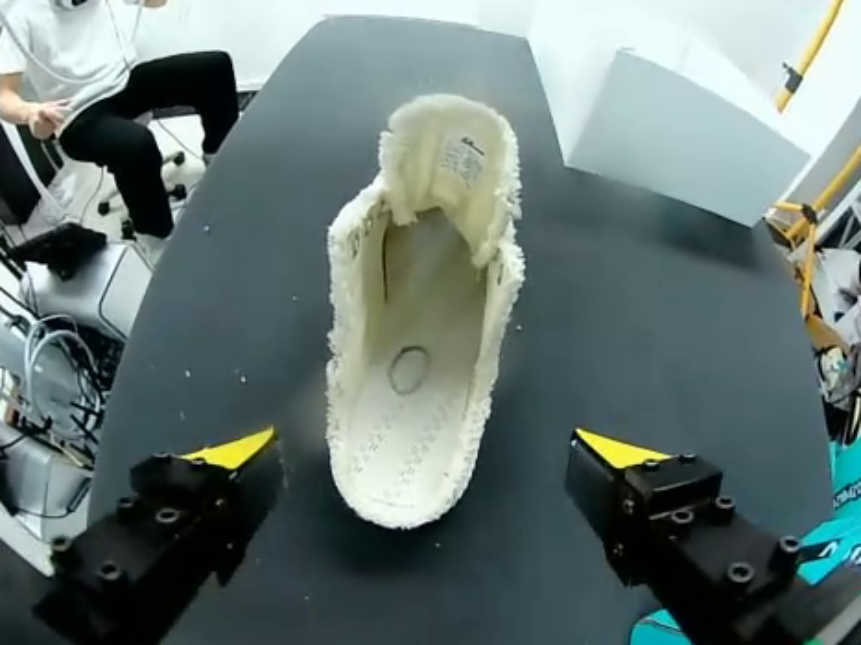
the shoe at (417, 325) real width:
7.4 cm
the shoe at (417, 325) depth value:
23.1 cm
